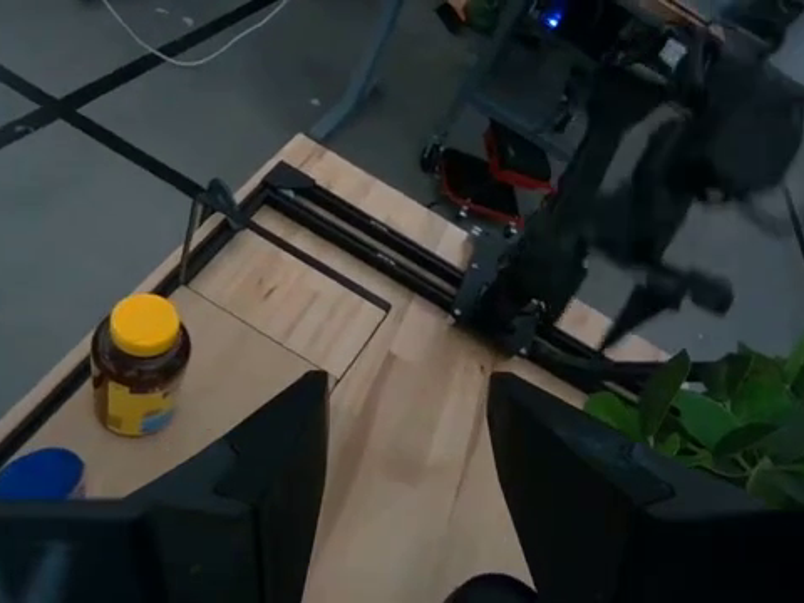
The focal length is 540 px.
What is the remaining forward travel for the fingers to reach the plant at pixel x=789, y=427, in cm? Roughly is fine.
10 cm

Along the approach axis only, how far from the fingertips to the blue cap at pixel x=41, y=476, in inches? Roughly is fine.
8 in

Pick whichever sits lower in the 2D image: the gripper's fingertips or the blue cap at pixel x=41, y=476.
The blue cap at pixel x=41, y=476

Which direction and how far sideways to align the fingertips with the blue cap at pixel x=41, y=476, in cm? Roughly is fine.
Left: 22 cm

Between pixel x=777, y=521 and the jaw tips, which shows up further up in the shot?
The jaw tips

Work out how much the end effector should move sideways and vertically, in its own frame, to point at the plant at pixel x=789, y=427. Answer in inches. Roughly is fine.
Right: 7 in / down: 3 in

